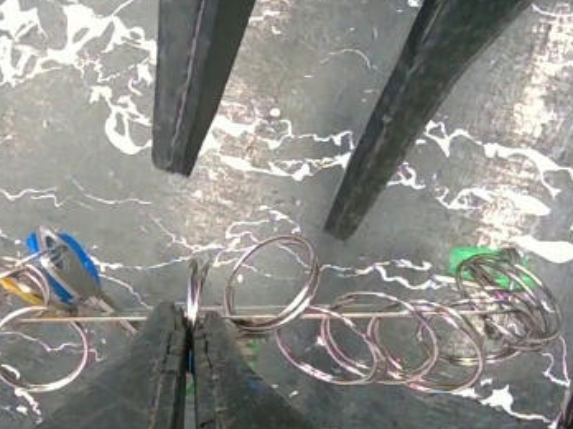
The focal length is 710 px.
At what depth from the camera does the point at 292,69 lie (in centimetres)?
30.8

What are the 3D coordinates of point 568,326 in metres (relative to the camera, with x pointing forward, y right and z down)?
(0.297, 0.111, 0.045)

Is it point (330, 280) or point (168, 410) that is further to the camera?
point (330, 280)

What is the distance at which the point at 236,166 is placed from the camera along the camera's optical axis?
306 millimetres

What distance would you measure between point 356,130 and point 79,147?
4.75 inches

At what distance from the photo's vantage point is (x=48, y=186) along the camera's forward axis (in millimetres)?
308

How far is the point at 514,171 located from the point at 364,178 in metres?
0.20

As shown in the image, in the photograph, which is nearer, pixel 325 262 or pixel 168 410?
pixel 168 410

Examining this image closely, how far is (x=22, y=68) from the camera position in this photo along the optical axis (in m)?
0.31

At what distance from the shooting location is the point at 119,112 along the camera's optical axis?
31.0 centimetres

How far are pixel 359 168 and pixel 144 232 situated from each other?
201 mm

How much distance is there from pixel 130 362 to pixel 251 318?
0.18 m

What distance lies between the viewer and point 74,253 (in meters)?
0.30

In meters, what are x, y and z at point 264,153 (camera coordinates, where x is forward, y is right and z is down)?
(0.306, -0.010, -0.026)

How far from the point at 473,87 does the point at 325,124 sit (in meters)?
0.06

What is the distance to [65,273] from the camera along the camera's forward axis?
0.30 meters

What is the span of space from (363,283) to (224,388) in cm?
21.0

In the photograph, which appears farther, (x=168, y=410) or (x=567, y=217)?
(x=567, y=217)

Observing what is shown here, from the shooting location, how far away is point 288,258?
303 mm

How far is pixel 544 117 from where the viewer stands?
0.30 meters

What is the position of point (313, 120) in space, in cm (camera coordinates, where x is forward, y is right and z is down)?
(30.6, 1.1, -4.0)
